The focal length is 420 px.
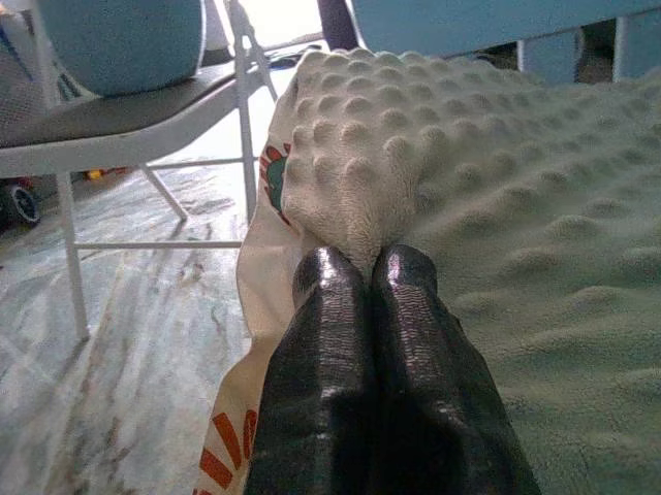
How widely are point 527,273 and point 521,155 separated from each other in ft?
0.185

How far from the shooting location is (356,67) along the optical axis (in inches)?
7.22

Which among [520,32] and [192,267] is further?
[192,267]

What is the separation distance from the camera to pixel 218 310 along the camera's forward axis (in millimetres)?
852

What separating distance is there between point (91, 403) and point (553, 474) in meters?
0.846

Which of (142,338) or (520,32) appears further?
(142,338)

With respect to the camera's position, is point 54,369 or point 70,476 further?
point 54,369

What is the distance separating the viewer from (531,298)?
96mm

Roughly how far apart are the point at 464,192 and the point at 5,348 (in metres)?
1.100

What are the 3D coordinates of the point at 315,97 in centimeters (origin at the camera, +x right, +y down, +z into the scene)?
(-0.8, -6.1, 17.2)

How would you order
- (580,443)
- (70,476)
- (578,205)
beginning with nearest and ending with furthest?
(580,443) < (578,205) < (70,476)

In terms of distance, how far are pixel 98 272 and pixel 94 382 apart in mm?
365

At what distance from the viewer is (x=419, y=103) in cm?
15.3

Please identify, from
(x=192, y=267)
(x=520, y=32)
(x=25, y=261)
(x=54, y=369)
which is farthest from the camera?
(x=25, y=261)

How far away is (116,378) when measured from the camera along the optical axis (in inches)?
30.27

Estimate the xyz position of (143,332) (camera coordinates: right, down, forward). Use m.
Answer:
(-0.388, 0.171, 0.848)

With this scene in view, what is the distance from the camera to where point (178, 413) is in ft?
2.241

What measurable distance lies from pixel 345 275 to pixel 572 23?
36.2cm

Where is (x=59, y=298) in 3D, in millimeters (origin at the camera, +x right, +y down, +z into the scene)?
(-658, 120, 1000)

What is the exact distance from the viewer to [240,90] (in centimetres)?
67.3

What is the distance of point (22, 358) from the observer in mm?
864

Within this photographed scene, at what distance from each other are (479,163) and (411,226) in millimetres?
39

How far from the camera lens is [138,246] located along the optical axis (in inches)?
31.32
